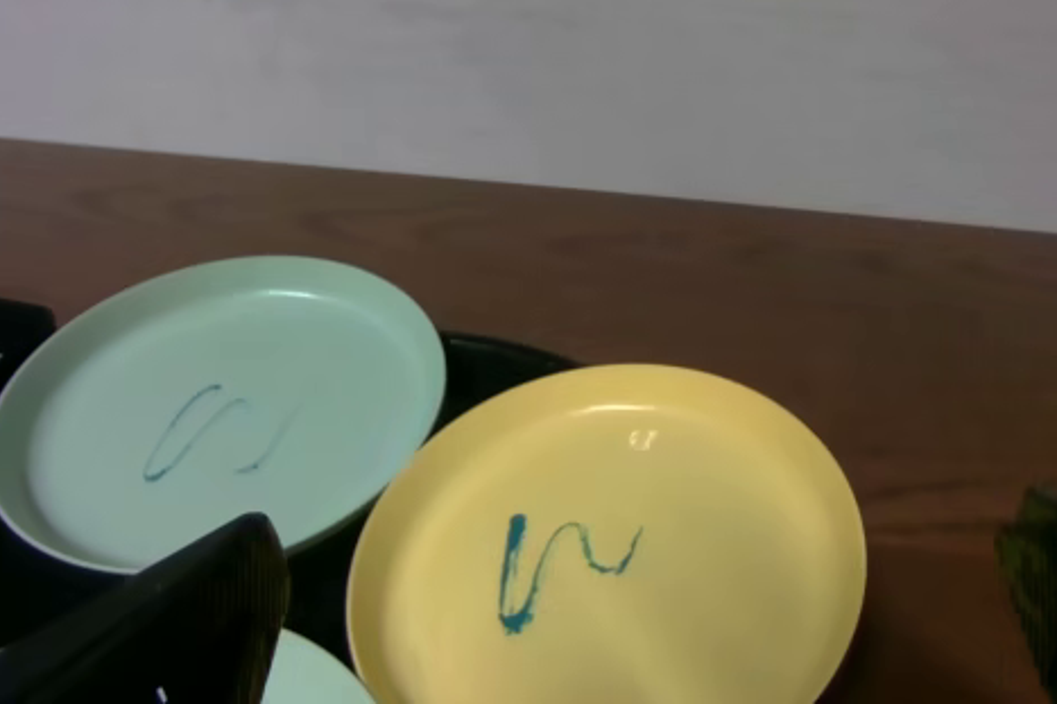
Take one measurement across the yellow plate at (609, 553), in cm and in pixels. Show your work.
Real size ≈ 18.2 cm
Edges: (363, 534), (861, 534)
Size in the image = 861 - 363 = 498 px
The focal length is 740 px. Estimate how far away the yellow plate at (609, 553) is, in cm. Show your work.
Distance from the camera = focal length · real size / size in the image = 740 · 18.2 / 498 = 27.0 cm
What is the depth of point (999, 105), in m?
0.548
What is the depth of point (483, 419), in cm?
32.0
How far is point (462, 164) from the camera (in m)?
0.619
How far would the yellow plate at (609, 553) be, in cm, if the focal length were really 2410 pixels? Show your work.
Distance from the camera = focal length · real size / size in the image = 2410 · 18.2 / 498 = 88.1 cm
